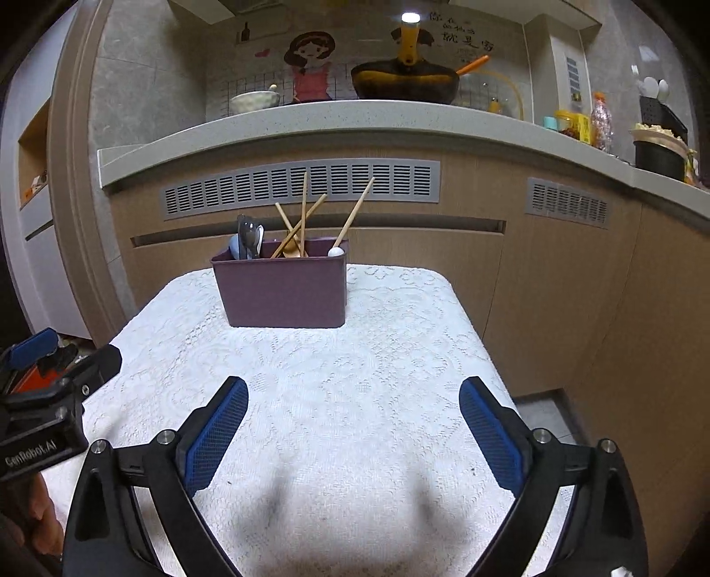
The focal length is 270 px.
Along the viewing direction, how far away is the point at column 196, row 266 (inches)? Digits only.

21.7

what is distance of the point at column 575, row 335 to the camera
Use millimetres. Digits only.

602

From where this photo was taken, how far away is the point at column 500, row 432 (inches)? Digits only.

2.9

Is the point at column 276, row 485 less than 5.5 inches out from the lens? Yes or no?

no

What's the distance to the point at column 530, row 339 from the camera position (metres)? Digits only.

0.613

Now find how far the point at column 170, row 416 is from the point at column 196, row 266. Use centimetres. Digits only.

41.5

